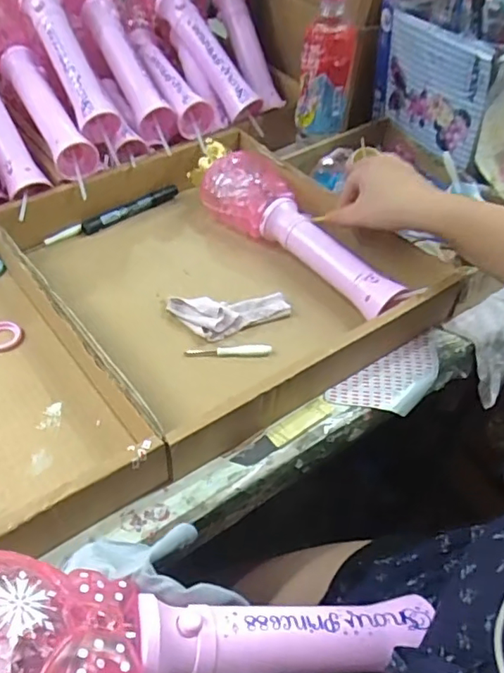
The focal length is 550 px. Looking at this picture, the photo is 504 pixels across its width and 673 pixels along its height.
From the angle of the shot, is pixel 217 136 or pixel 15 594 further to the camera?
pixel 217 136

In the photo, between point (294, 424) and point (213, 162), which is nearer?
point (294, 424)

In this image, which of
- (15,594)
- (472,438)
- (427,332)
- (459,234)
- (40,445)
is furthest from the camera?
(472,438)

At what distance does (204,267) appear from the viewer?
642mm

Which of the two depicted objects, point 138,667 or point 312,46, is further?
point 312,46

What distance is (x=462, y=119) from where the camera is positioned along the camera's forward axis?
713mm

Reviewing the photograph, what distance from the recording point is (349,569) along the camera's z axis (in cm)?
54.8

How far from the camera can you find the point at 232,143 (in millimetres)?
757

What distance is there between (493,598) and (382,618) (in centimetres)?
7.0

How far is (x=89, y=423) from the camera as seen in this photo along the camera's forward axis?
1.569 ft

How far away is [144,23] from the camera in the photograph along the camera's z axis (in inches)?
31.42

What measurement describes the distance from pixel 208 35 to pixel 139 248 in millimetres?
303

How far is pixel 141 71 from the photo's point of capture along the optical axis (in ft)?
2.402

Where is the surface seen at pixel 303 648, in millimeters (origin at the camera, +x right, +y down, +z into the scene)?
(29, 176, 294)

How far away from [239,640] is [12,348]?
1.223 ft

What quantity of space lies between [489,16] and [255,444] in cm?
54.8

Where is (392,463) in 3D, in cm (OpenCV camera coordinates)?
(25.3, 23.3, 99.3)

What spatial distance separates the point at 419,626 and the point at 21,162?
1.949ft

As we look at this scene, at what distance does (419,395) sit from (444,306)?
100 mm

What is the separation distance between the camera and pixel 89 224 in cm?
67.0

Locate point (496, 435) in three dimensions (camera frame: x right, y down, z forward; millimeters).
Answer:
(413, 171, 941)

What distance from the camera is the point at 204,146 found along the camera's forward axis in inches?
28.35

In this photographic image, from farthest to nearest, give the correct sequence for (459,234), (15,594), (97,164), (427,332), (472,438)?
1. (472,438)
2. (97,164)
3. (427,332)
4. (459,234)
5. (15,594)
